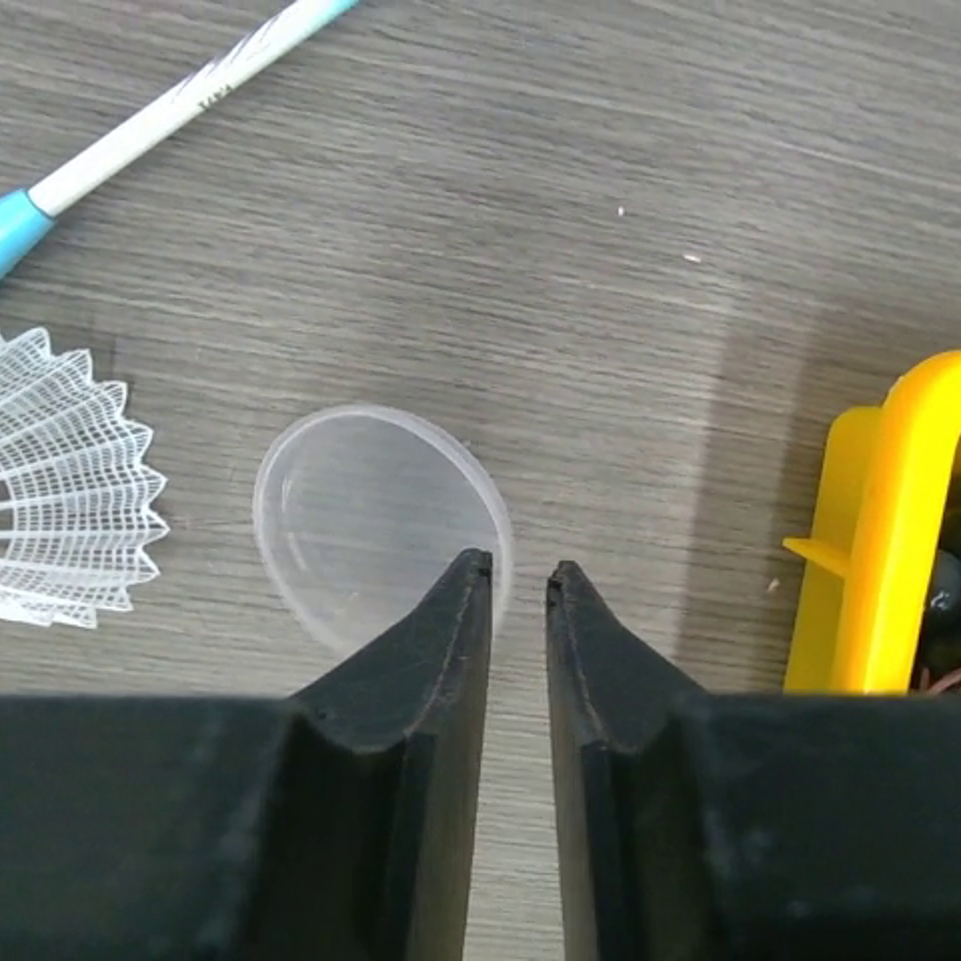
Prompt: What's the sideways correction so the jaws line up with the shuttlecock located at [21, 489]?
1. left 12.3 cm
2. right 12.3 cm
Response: 1.

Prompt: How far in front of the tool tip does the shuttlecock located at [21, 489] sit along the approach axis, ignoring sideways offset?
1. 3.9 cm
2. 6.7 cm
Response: 1.

